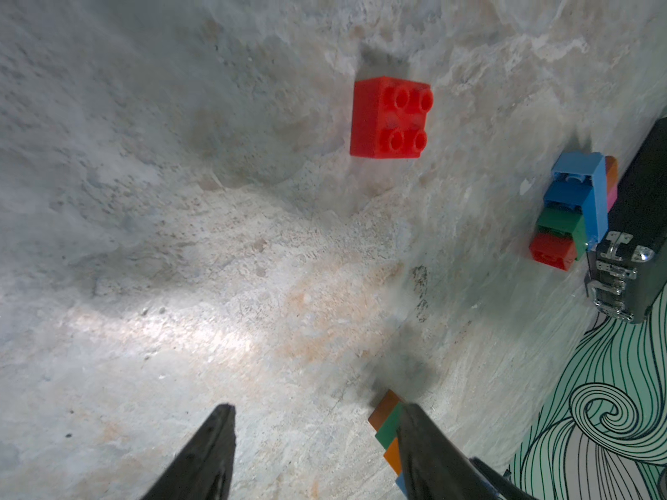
<question>Would lining up on the red brick mean heading right? Return a boolean.</question>
<answer>True</answer>
